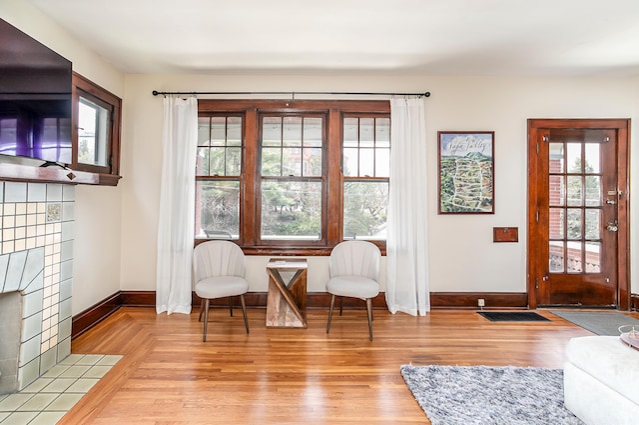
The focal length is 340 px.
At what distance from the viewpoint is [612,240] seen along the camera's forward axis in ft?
12.7

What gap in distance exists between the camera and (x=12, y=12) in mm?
2340

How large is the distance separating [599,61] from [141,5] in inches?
166

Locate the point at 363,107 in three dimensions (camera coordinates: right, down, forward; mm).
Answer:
(504, -1189, 3854)

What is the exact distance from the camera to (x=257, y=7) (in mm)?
2484

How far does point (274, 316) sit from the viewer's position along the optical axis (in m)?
3.29

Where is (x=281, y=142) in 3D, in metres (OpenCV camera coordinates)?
(-0.44, -0.81, 3.93)

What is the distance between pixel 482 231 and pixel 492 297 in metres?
0.76

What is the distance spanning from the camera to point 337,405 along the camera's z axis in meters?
2.05

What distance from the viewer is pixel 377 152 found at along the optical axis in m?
3.93

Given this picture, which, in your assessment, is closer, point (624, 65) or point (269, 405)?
point (269, 405)

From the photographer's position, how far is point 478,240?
3.89 meters

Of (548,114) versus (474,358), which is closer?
(474,358)

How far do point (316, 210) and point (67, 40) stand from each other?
9.07 feet

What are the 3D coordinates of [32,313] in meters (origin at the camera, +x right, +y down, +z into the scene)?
(-1.91, 0.67, 2.26)

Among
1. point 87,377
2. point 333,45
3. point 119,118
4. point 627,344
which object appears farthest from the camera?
point 119,118

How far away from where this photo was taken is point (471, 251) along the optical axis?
3.90m

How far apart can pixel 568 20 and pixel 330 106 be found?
219 centimetres

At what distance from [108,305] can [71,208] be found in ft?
4.48

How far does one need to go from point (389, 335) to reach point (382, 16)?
268cm

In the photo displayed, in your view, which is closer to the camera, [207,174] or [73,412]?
[73,412]

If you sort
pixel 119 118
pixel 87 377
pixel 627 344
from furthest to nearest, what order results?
pixel 119 118, pixel 87 377, pixel 627 344

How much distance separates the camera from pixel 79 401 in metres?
2.06
